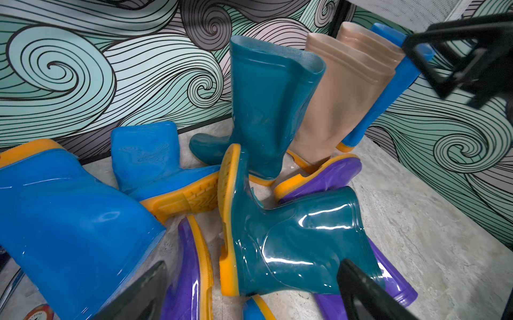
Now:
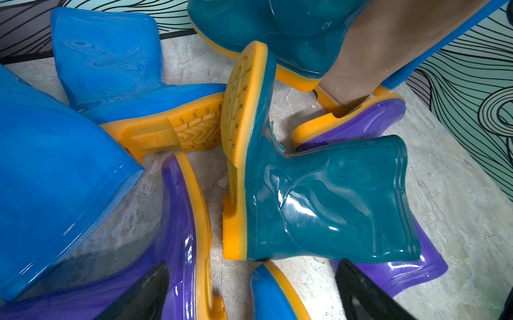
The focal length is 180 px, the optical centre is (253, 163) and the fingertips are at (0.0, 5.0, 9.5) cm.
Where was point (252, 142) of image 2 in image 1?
[234, 206]
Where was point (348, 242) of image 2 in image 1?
[319, 275]
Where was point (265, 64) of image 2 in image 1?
[238, 158]
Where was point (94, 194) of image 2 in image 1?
[135, 249]
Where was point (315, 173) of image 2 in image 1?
[286, 221]
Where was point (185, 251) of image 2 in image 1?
[192, 288]
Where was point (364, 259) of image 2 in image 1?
[334, 290]
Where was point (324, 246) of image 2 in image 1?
[300, 279]
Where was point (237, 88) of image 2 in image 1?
[224, 172]
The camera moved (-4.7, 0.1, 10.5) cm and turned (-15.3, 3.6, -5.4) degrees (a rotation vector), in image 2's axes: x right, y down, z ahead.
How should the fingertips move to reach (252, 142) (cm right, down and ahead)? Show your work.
In image 1: (234, 206)
Lens distortion: small
Without the rotation = (234, 206) rotated by (15.3, -3.6, 5.4) degrees = (221, 155)
Disparity in x = 221 − 252 = -31 px
Pixels from centre = 221 − 253 = -32 px
Depth = (focal length × move right − pixels from centre × move ahead) ÷ disparity = (180 × (-4.7) − (-32) × 10.5) ÷ (-31) = (-846 − (-336)) ÷ (-31) = -510 ÷ (-31) = 16.5 cm
Right of the camera = (x − centre x) × depth ÷ focal length = (252 − 253) × 16.5 ÷ 180 = -0.1 cm
Down from the camera = (y − centre y) × depth ÷ focal length = (142 − 163) × 16.5 ÷ 180 = -1.9 cm
Offset = (right, down, depth) − fingertips = (-0.1, -1.9, 16.5) − (0.0, 5.0, 9.5) = (-0.1, -6.9, 7.0) cm
Would closing now pinch that exact spot? no
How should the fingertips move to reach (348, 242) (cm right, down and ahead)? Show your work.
In image 1: (319, 275)
Lens distortion: small
Without the rotation = (319, 275) rotated by (15.3, -3.6, 5.4) degrees = (292, 220)
Disparity in x = 292 − 348 = -56 px
Pixels from centre = 292 − 253 = 39 px
Depth = (focal length × move right − pixels from centre × move ahead) ÷ disparity = (180 × (-4.7) − 39 × 10.5) ÷ (-56) = (-846 − 409.5) ÷ (-56) = -1255.5 ÷ (-56) = 22.4 cm
Right of the camera ≈ 11.8 cm
Down from the camera ≈ 9.3 cm
Offset = (right, down, depth) − fingertips = (11.8, 9.3, 22.4) − (0.0, 5.0, 9.5) = (11.8, 4.3, 12.9) cm
Would closing now pinch that exact spot? no
